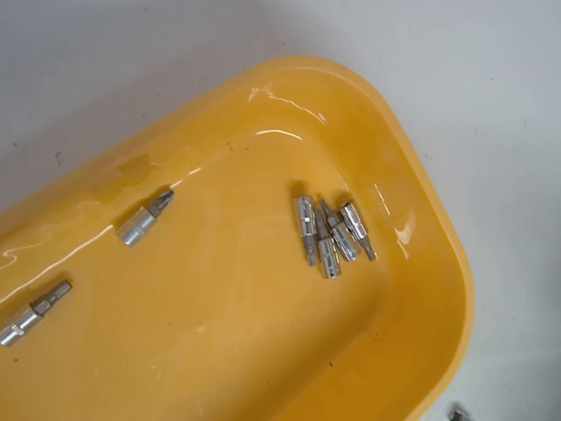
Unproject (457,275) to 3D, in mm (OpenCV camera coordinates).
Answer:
(91, 31, 204)

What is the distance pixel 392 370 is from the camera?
221 millimetres

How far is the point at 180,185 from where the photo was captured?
0.220m

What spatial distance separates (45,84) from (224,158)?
0.095 m

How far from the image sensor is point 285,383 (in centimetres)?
23.8

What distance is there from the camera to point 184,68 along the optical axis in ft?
0.732

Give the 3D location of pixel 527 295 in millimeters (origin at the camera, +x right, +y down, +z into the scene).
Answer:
(194, 62, 312)

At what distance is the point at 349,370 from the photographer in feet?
0.780

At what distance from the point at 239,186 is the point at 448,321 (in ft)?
0.430

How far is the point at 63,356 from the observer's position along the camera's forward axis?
0.201m

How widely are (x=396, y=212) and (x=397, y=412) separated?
9.5cm

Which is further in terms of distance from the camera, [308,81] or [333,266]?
[333,266]

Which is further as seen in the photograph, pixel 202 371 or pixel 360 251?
pixel 360 251

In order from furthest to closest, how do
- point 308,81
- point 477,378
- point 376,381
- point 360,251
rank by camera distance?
1. point 477,378
2. point 360,251
3. point 376,381
4. point 308,81

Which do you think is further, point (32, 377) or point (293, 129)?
point (293, 129)

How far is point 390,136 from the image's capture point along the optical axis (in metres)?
0.191

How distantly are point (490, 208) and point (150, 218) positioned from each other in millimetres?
242

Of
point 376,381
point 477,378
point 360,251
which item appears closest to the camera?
point 376,381

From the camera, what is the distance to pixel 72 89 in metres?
0.205

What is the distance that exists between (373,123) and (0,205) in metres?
0.182

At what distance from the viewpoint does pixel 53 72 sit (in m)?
0.202

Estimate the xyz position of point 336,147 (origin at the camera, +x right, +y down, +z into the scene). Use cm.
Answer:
(3.3, -3.4, 23.3)

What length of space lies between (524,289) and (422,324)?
0.458 ft
